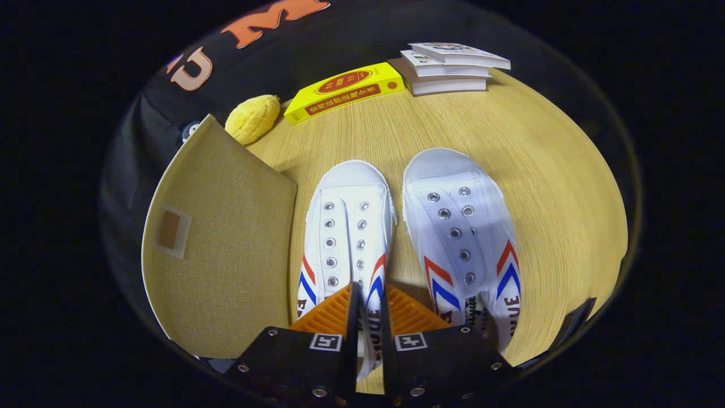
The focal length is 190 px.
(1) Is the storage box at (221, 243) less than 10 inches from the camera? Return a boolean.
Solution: true
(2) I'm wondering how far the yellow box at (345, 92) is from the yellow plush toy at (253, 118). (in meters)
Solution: around 0.232 meters
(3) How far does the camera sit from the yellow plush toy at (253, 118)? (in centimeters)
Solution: around 32.7 centimeters
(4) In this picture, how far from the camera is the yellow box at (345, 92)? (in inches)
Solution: around 11.6 inches
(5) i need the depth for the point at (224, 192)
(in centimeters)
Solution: around 13.2 centimeters
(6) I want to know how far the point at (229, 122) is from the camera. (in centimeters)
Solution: around 31.9 centimeters
